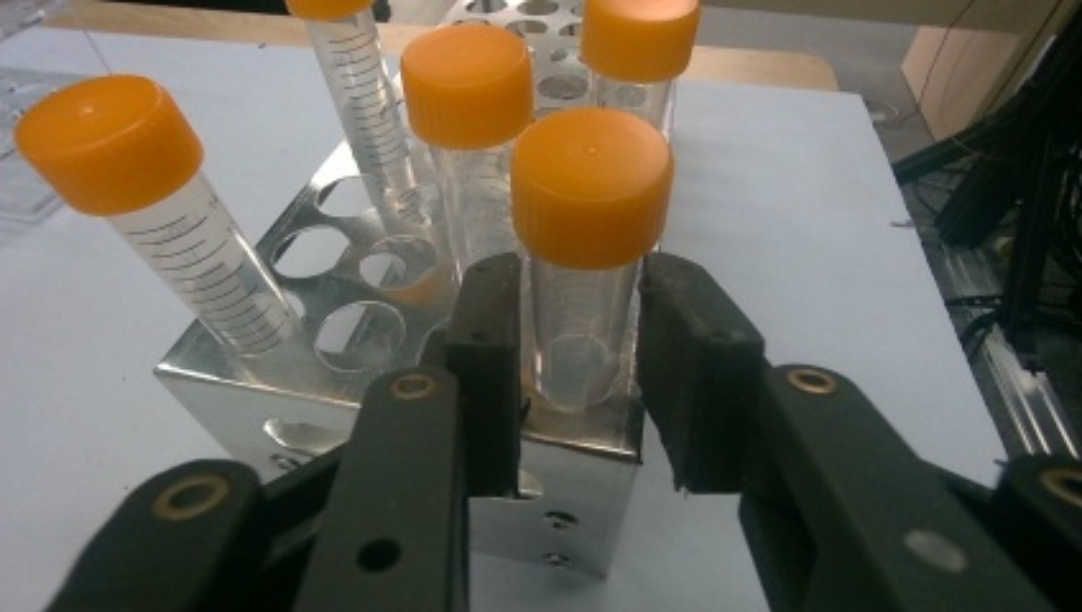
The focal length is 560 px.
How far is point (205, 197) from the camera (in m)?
0.093
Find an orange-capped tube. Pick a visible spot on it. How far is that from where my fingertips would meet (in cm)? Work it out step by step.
Where the fingertips would meet: at (584, 338), depth ≈ 11.2 cm
Orange-capped tube: at (105, 138), depth ≈ 7.6 cm
Ahead = object depth - fingertip depth = 7.6 - 11.2 = -3.6 cm
Right of the fingertips ≈ -6.8 cm
Down from the fingertips ≈ -2.9 cm
Total distance = √(ahead² + right² + down²) = √((-3.6)² + (-6.8)² + (-2.9)²) = 8.2 cm
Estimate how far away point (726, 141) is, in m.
0.306
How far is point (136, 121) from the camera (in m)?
0.077
